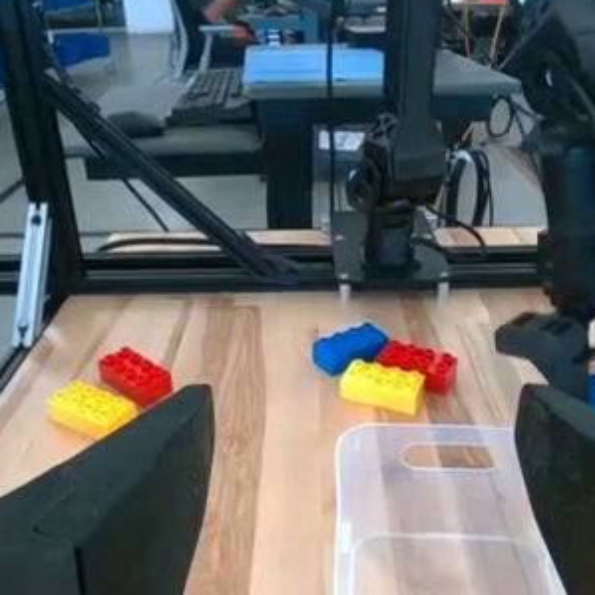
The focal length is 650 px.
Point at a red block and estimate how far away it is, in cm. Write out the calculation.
Position in the image: (406, 357)
Opposite edges: (379, 357), (454, 376)
Apparent span = √((454 - 379)² + (376 - 357)²) = 77 px
True span ≈ 6.6 cm
Distance = focal length · true span / apparent span = 650 · 6.6 / 77 = 55.7 cm
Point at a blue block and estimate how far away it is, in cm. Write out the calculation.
Position in the image: (353, 343)
Opposite edges: (314, 362), (385, 335)
Apparent span = √((385 - 314)² + (362 - 335)²) = 76 px
True span ≈ 7.0 cm
Distance = focal length · true span / apparent span = 650 · 7.0 / 76 = 59.9 cm
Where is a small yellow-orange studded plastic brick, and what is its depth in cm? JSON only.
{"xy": [92, 410], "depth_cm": 50.3}
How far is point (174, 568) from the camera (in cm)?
8.4
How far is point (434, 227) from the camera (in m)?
0.84
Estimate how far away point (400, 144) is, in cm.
63.2
